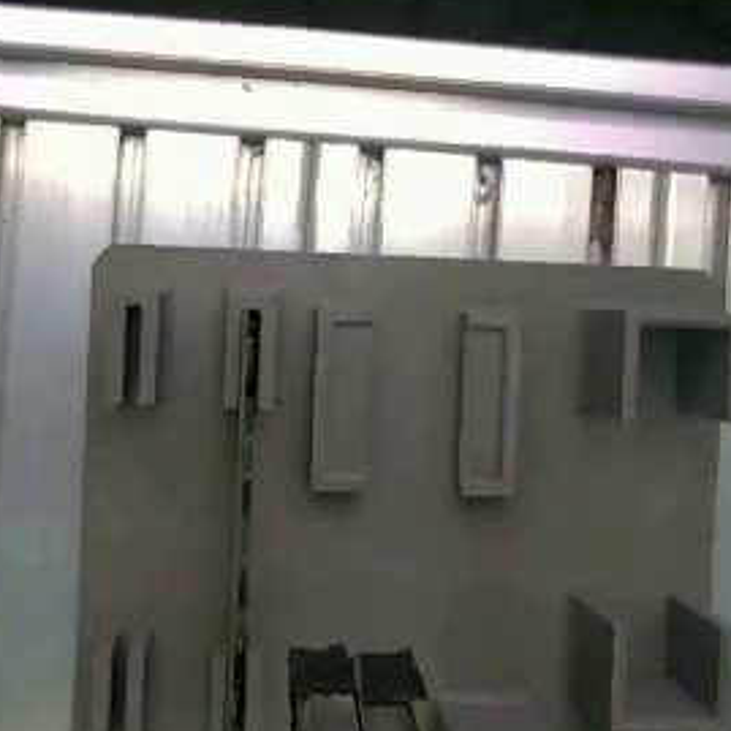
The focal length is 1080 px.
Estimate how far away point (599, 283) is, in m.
0.355
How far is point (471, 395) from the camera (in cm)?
34.5
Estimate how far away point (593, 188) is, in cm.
36.7
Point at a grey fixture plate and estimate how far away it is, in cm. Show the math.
Pixel: (487, 436)
Opposite edges: (82, 512), (710, 537)
Apparent size = √((710 - 82)² + (537 - 512)²) = 628 px
Real size ≈ 20.7 cm
Depth = focal length · real size / apparent size = 1080 · 20.7 / 628 = 35.6 cm
